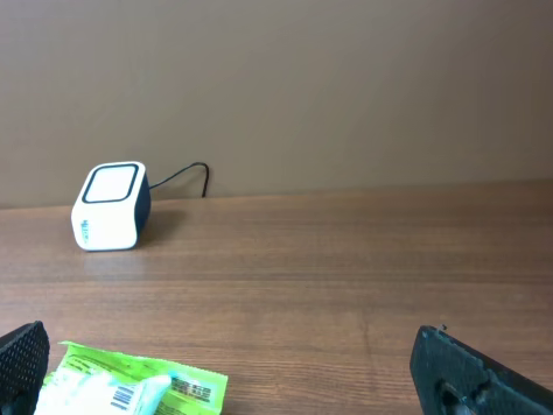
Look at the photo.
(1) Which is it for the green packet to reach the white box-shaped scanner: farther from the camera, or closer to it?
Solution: farther
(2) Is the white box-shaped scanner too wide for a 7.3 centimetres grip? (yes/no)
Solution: yes
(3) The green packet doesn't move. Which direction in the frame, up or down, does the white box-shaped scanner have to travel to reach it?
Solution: down
